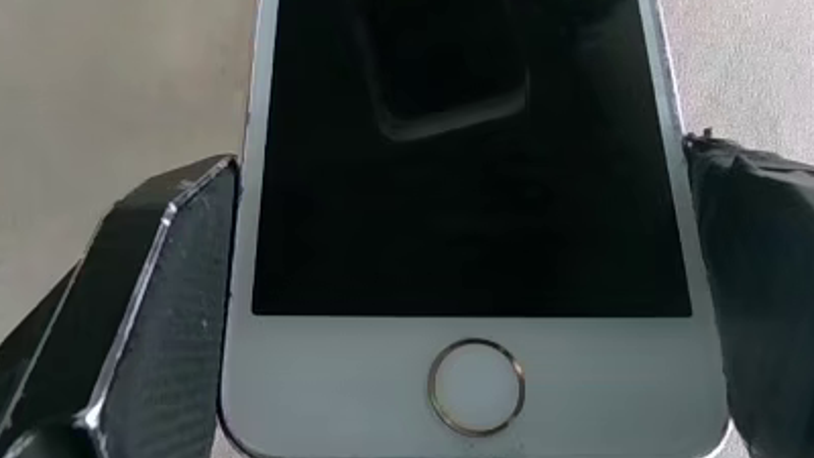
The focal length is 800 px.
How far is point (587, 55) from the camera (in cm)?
10.5
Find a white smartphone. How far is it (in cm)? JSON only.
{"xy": [469, 279], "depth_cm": 9.1}
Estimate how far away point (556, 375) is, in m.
0.086
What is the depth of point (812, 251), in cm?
7.2
